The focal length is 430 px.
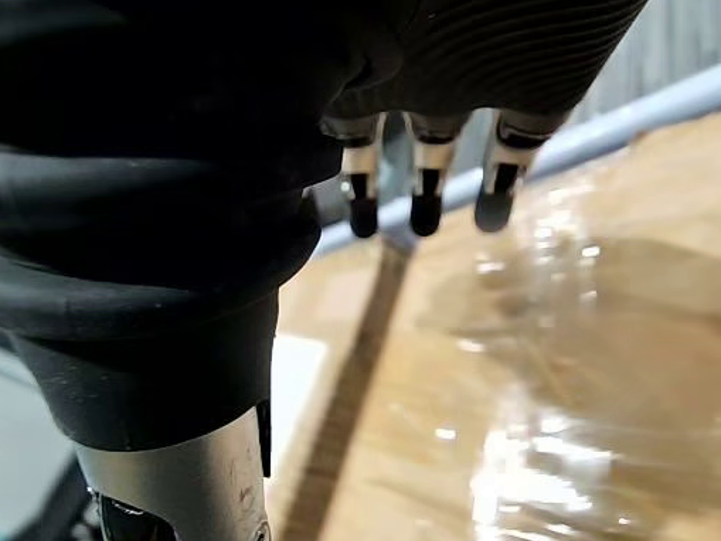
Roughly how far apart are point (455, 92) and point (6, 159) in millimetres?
83

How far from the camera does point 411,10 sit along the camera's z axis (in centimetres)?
6.8

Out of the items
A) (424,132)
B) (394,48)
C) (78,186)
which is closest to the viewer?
(78,186)

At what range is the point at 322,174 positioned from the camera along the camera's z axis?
0.229 feet

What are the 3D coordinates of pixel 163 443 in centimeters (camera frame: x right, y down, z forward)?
(-3.2, 2.9, 7.1)

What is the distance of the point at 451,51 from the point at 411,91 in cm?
1.5

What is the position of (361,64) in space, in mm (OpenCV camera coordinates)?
(0, -32, 68)

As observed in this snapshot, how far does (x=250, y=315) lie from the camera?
7.0 cm

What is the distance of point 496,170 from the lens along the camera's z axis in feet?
0.506

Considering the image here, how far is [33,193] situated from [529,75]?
93 mm

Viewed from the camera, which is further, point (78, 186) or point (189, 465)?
point (189, 465)

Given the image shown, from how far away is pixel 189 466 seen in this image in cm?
7.5

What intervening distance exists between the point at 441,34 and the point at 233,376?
0.070 m

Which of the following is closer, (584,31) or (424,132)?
(584,31)

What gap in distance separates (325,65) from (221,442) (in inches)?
2.52

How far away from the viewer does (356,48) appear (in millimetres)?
63

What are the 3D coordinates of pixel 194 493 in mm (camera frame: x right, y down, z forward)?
(-30, 40, 78)

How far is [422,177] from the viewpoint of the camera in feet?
0.561

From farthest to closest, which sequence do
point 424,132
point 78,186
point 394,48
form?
point 424,132 → point 394,48 → point 78,186

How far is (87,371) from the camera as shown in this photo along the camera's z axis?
63 millimetres

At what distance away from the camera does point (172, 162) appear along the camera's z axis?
0.167 feet

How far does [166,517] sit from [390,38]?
0.090 metres

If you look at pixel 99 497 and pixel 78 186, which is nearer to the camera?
pixel 78 186
